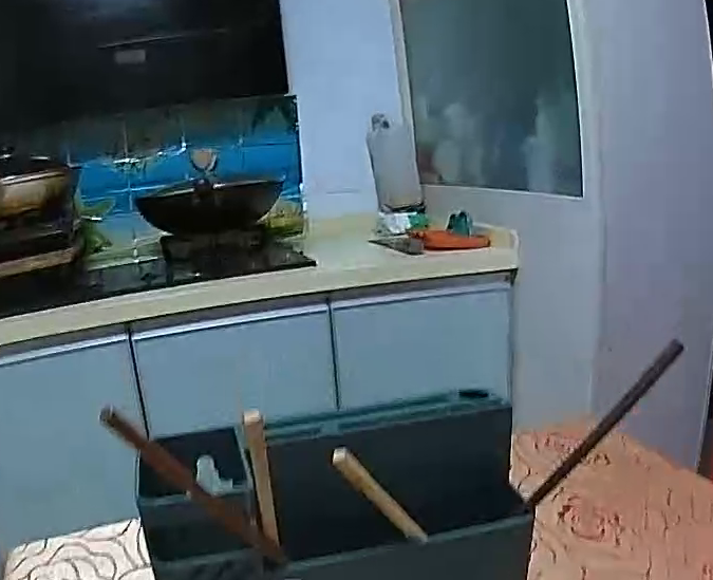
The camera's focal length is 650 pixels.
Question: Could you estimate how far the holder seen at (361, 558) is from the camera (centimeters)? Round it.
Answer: 31 cm from the camera.

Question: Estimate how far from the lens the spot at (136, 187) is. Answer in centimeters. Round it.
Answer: Around 158 cm.

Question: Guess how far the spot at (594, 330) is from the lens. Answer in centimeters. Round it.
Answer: 107 cm.

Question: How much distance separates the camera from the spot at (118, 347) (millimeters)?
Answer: Its depth is about 1090 mm.

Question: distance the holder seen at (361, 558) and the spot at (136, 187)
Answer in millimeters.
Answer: 1442 mm

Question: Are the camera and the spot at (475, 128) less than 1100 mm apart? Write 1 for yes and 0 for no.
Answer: 0

